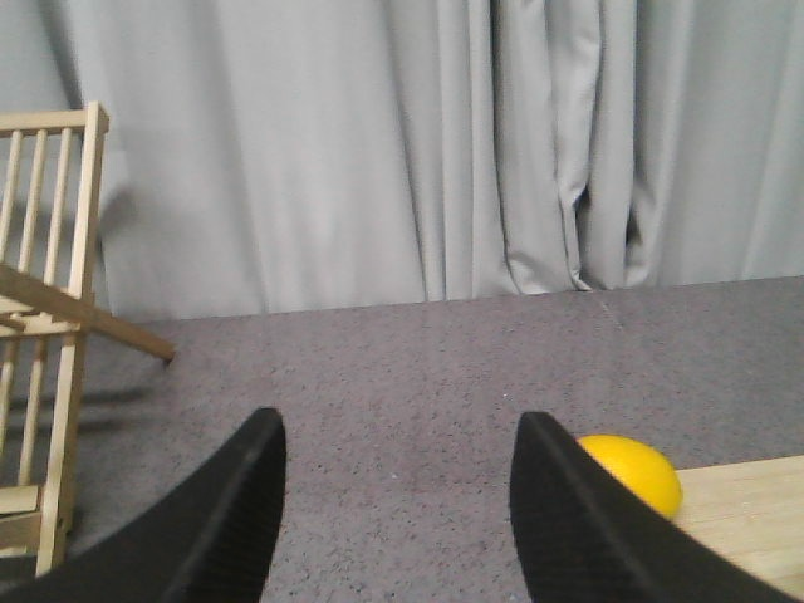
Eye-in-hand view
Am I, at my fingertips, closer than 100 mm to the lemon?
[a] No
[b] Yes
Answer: [a]
